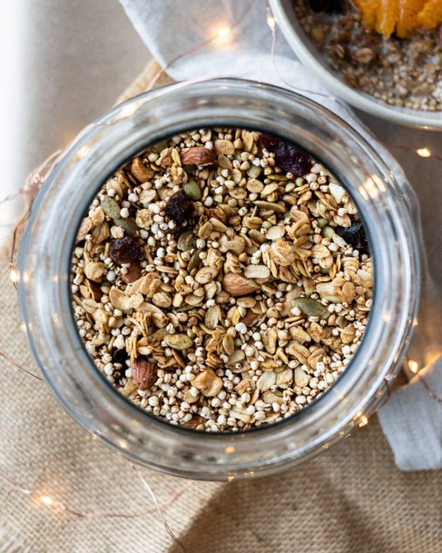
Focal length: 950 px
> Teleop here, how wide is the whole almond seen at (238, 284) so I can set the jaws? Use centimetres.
0.9 centimetres, roughly.
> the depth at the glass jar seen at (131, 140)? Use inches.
Its depth is about 14.5 inches.
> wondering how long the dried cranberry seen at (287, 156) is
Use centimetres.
Somewhere around 2.3 centimetres.
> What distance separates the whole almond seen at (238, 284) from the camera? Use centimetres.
Roughly 38.5 centimetres from the viewpoint.
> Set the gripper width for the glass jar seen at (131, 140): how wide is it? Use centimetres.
That'd be about 15.6 centimetres.
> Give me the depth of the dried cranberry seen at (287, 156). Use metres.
It's 0.383 metres away.
